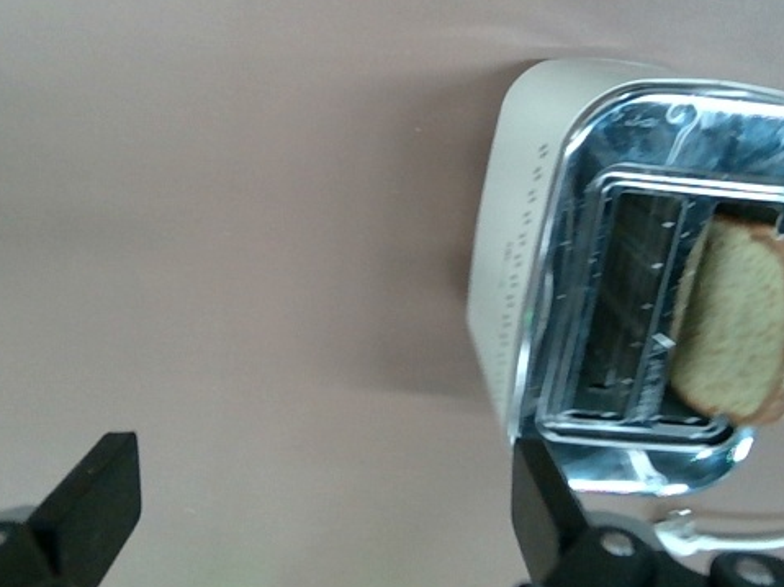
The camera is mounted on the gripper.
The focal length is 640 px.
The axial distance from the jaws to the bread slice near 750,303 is 156 millimetres.
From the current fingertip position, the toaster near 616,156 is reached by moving 133 millimetres right, 74 millimetres up and 160 millimetres forward.
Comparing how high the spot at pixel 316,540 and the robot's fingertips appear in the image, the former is lower.
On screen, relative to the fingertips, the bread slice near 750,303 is higher.
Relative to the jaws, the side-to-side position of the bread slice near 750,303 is 204 millimetres right.
